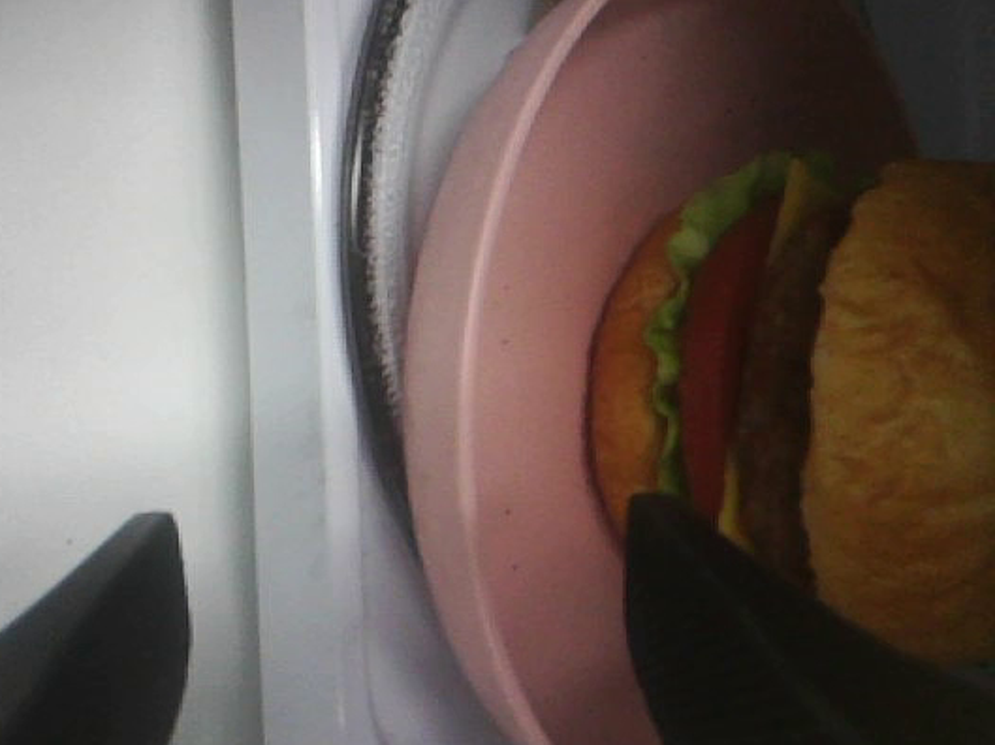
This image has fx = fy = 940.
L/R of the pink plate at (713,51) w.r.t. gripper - right
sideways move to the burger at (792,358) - right: 0.078 metres
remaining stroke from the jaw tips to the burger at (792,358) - 0.065 metres
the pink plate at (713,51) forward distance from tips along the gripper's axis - 0.145 metres
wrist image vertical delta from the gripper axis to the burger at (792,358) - up: 0.001 metres
